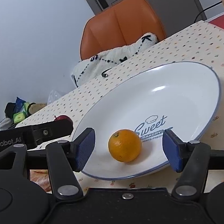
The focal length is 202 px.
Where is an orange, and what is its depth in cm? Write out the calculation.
Position in the image: (125, 145)
Endpoints: (107, 146), (142, 146)
Size in pixels = 142 - 107 = 35 px
Actual size ≈ 3.9 cm
Depth = focal length × actual size / size in pixels = 202 × 3.9 / 35 = 22.5 cm
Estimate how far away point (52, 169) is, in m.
0.07
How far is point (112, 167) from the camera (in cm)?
22.3
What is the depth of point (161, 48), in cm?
52.1
